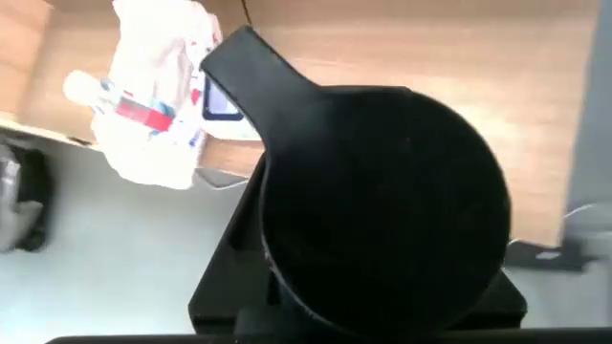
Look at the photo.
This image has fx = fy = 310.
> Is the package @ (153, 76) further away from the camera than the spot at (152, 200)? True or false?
false
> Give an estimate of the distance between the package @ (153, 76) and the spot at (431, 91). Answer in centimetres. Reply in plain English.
The straight-line distance between the package @ (153, 76) and the spot at (431, 91) is 52.0 centimetres.
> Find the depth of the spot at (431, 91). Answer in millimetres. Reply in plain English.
In this image, the depth of the spot at (431, 91) is roughly 431 millimetres.
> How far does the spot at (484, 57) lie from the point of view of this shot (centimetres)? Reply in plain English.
In this image, the depth of the spot at (484, 57) is roughly 41.2 centimetres.
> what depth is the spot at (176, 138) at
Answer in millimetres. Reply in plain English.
From the lens, the spot at (176, 138) is about 496 millimetres away.
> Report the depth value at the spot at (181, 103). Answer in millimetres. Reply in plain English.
In this image, the depth of the spot at (181, 103) is roughly 591 millimetres.
